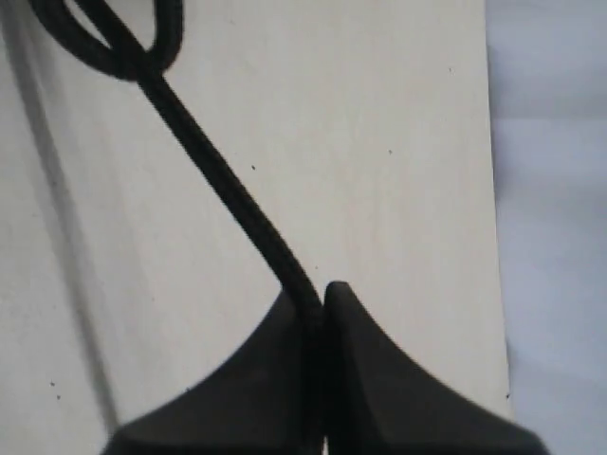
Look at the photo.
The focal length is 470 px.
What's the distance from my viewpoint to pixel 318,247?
289 mm
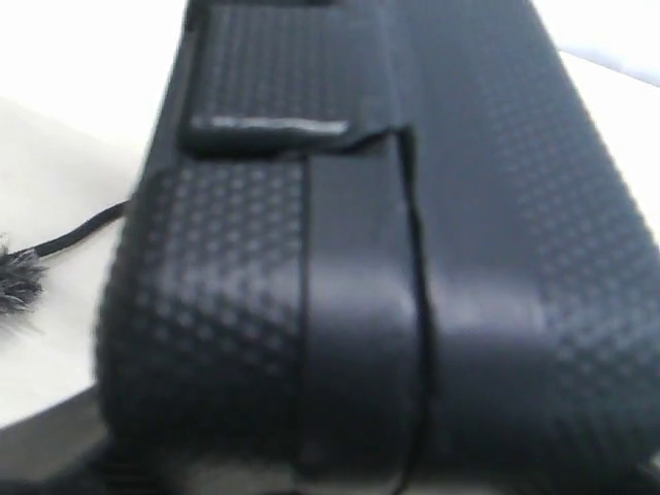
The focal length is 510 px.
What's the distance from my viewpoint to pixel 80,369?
256 mm
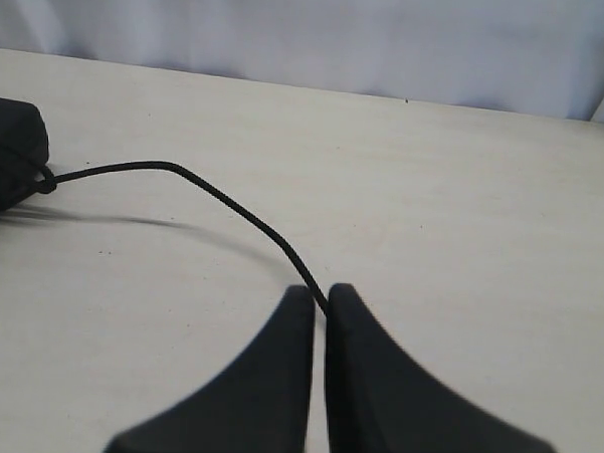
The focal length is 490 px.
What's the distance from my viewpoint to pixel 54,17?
660 mm
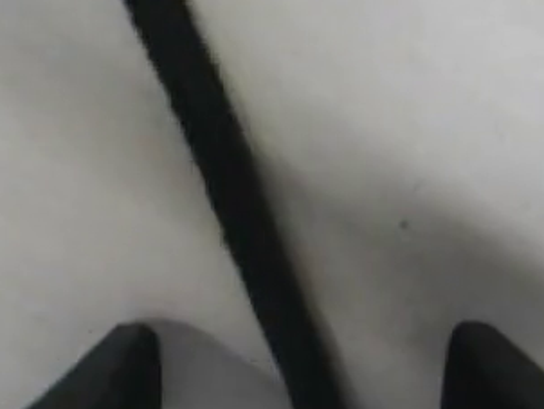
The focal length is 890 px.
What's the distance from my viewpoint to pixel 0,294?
120 mm
